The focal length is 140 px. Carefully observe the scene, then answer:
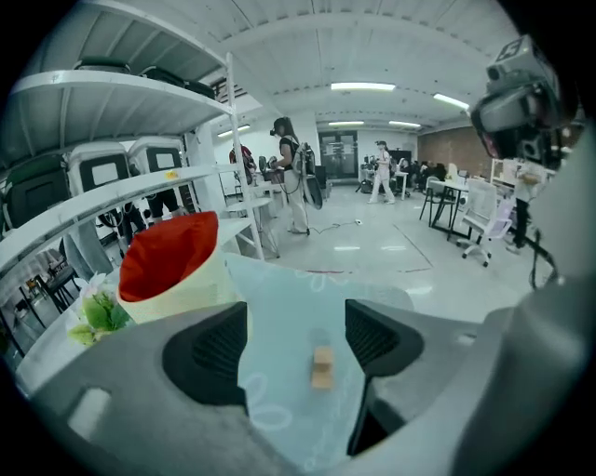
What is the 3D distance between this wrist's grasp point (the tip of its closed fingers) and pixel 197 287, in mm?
127

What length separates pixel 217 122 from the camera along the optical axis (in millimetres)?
3004

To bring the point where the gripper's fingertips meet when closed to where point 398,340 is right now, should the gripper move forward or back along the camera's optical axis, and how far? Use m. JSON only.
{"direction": "back", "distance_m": 0.069}

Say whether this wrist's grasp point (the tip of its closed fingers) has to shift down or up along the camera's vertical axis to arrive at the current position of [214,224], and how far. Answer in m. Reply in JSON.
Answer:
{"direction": "up", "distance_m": 0.070}

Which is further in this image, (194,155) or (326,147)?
(326,147)

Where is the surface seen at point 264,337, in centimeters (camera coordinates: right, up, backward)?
(-6.2, -19.9, -23.3)

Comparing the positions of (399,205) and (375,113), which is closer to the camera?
(399,205)

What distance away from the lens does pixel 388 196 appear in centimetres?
315.5

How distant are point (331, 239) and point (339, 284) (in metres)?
1.568

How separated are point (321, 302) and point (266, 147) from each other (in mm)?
4829

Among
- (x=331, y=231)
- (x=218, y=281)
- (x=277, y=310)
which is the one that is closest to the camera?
(x=218, y=281)

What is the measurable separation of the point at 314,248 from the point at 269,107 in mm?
3583

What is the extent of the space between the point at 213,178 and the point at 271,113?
3.707m

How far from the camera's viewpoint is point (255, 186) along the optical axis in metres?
2.017

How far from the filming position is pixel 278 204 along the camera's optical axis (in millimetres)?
3500

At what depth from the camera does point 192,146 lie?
37.03 inches

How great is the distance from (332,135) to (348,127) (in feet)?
2.301

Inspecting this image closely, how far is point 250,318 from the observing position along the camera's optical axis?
267 mm

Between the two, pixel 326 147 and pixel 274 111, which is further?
pixel 326 147

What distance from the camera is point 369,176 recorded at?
4677 millimetres

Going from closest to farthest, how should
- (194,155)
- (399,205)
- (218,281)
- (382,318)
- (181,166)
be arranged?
1. (382,318)
2. (218,281)
3. (181,166)
4. (194,155)
5. (399,205)

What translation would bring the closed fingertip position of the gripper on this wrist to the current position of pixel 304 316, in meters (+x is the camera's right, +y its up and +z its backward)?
(0.009, -0.118, -0.159)

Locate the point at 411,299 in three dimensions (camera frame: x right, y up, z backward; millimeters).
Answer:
(258, -147, -249)

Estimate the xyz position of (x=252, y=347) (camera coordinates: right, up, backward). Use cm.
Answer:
(-8.3, -21.1, -21.5)

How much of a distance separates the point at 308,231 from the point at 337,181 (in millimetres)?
4208

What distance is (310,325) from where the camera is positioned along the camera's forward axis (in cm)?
24.8

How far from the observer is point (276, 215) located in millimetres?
3071
